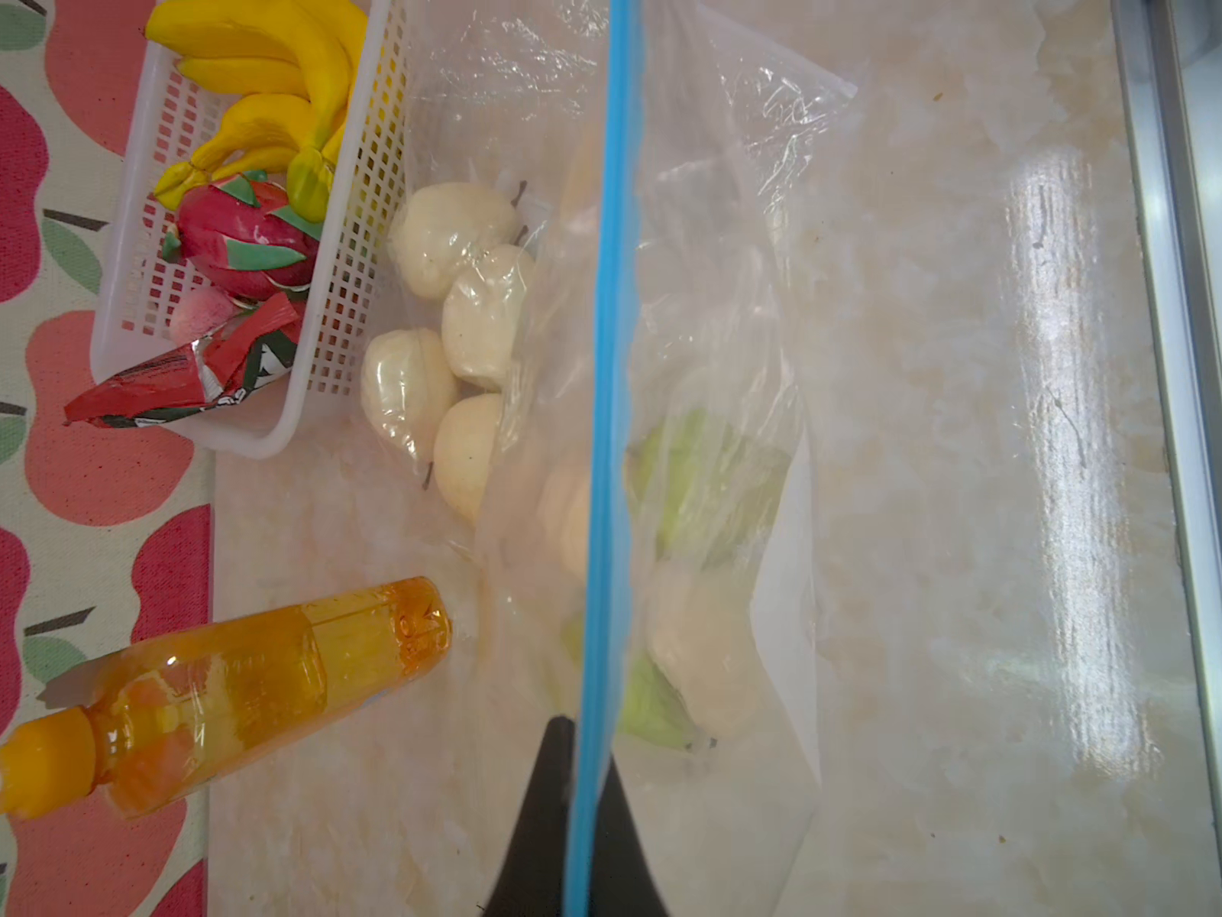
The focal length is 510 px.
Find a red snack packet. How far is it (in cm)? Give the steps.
Position in the image: (214, 371)
Edge pixels: (103, 426), (301, 326)
Size in pixels = √((301 - 103)² + (426 - 326)²) = 222 px
Real size ≈ 13.0 cm
Distance from the camera = focal length · real size / size in pixels = 510 · 13.0 / 222 = 29.9 cm
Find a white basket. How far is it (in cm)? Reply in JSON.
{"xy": [179, 112], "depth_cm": 44.0}
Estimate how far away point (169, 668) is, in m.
0.238
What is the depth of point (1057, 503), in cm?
25.0
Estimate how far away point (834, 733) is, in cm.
28.4
